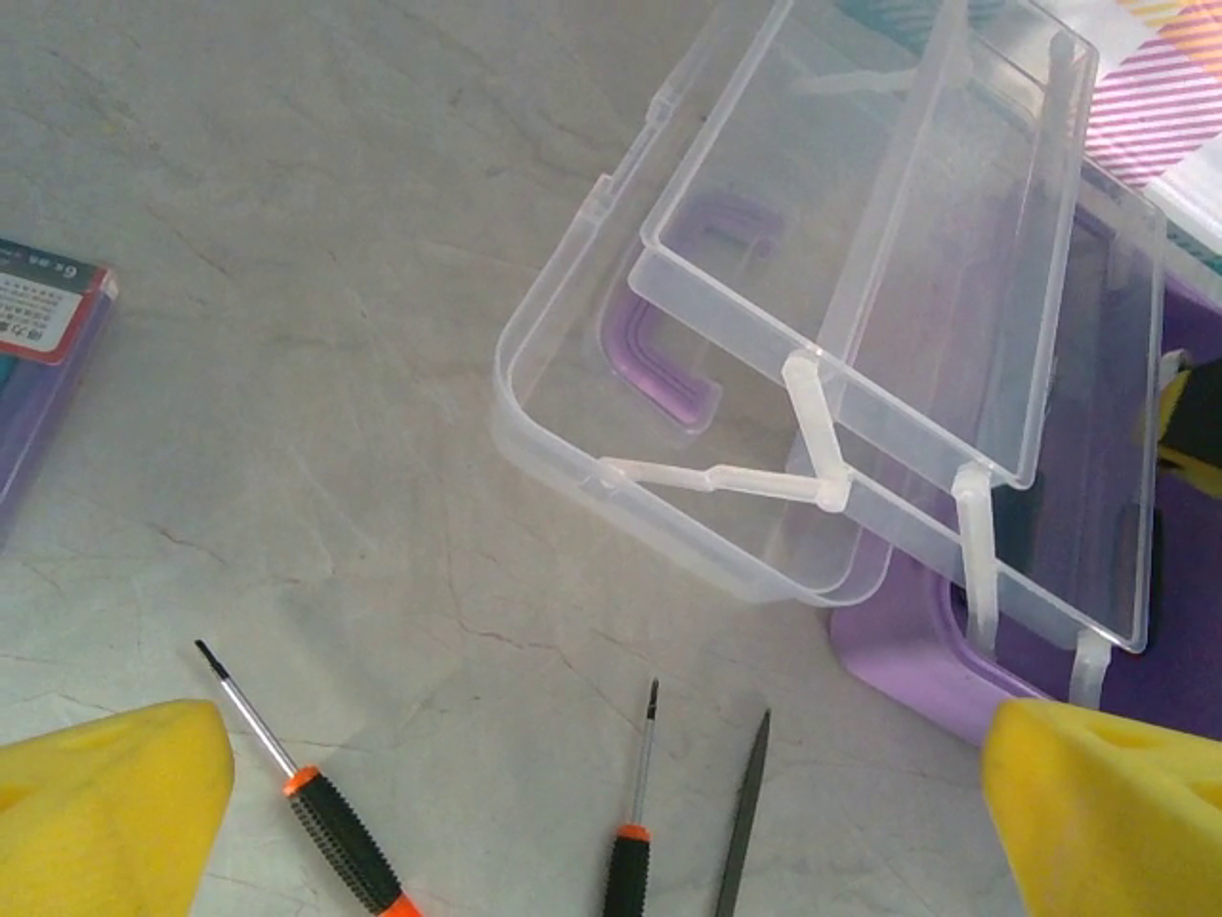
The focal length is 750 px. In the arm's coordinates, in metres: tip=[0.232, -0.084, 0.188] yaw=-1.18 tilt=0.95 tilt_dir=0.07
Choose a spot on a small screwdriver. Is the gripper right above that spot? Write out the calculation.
Small screwdriver: at (337, 831)
Spot straight below the gripper: (388, 779)
Offset right in the image ≈ -0.015 m
Offset up in the image ≈ -0.015 m
Image right, in the arm's axes = (cos(yaw), sin(yaw)) = (cos(-1.18), sin(-1.18)) = (0.381, -0.925)
Image up, in the arm's axes = (-sin(yaw), cos(yaw)) = (0.925, 0.381)
Move = offset right × image right + offset up × image up = -0.015 × (0.381, -0.925) + (-0.015) × (0.925, 0.381) = (-0.020, 0.008) m
Target = tip + move = (0.232, -0.084) + (-0.020, 0.008) = (0.212, -0.076) m
Distance to move = √((-0.020)² + 0.008²) = 0.022 m
Lined up (within 0.02 m)? 0.022 ≥ 0.02, so no
